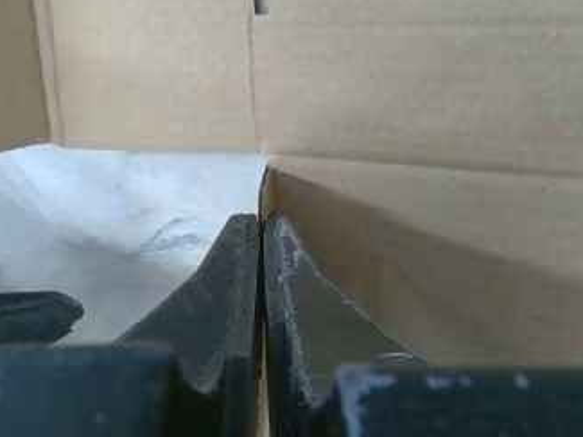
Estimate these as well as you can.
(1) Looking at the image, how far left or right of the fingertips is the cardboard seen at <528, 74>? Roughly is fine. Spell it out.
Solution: right by five centimetres
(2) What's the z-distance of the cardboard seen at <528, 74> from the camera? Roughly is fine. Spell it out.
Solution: fourteen centimetres
